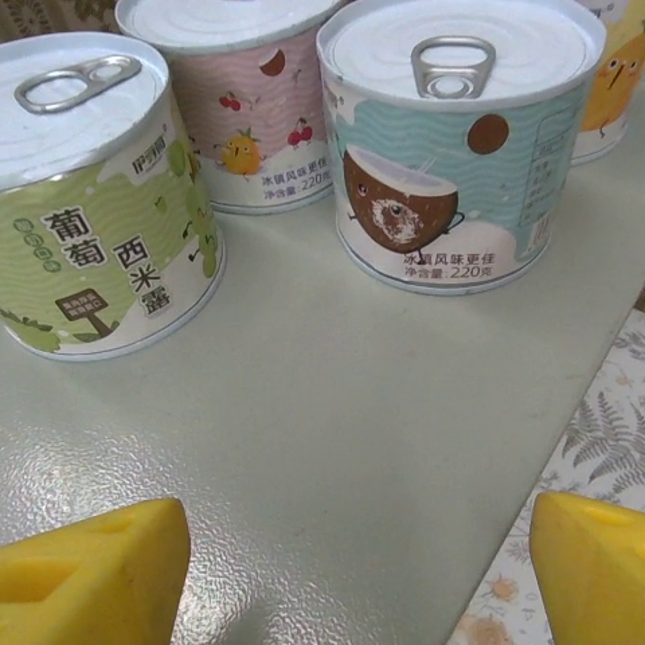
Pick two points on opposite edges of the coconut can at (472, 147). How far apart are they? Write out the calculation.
Actual size ≈ 6.5 cm
Edges: (329, 147), (573, 147)
Size in pixels = 573 - 329 = 244 px
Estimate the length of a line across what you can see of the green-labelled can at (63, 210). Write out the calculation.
Actual size ≈ 9.4 cm
Edges: (10, 42), (109, 356)
Size in pixels = √((109 - 10)² + (356 - 42)²) = 329 px
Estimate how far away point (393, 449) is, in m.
0.13
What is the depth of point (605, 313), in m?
0.15
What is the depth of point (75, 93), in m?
0.14
